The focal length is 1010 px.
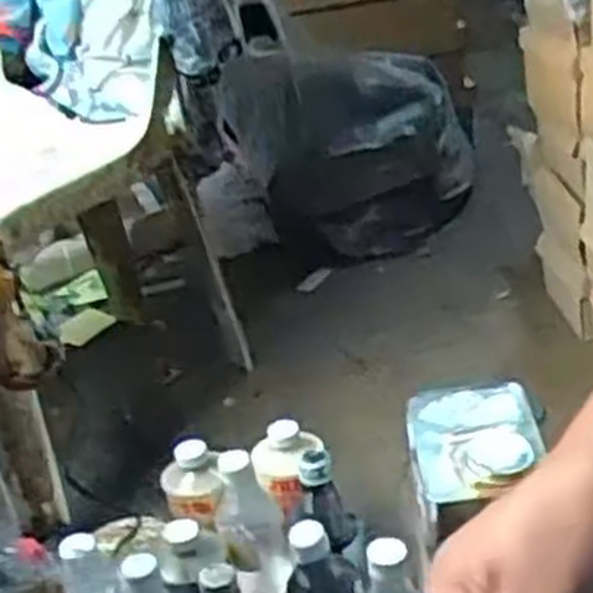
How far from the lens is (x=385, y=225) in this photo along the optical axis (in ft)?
5.533

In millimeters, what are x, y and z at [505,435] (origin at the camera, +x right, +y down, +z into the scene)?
(176, 116, 832)

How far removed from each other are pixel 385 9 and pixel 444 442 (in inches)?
46.53

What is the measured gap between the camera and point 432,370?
1.400 meters

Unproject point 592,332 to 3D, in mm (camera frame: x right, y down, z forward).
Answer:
(397, 48, 1332)

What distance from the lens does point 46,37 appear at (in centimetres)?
131.3

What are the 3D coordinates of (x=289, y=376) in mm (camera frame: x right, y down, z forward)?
(-9, 111, 1383)

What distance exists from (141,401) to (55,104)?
39.9cm

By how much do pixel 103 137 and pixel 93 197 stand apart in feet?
0.533

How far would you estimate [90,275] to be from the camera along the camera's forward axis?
5.432ft

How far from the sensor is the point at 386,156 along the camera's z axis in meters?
1.664

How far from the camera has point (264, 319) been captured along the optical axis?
1512 millimetres

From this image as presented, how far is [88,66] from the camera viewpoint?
1.263m

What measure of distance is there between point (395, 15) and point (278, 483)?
3.618 ft

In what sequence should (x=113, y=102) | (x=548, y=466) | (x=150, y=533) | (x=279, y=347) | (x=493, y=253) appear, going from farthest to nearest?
1. (x=493, y=253)
2. (x=279, y=347)
3. (x=113, y=102)
4. (x=150, y=533)
5. (x=548, y=466)

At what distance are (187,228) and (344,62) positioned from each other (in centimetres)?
37.4

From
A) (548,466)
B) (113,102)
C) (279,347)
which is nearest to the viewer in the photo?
(548,466)

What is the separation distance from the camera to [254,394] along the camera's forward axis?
1347 mm

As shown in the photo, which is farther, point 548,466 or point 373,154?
point 373,154

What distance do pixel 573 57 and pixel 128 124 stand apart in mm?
528

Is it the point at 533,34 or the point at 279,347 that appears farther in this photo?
the point at 279,347

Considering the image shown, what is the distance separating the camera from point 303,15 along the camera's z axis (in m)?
1.783

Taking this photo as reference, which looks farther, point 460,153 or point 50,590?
point 460,153
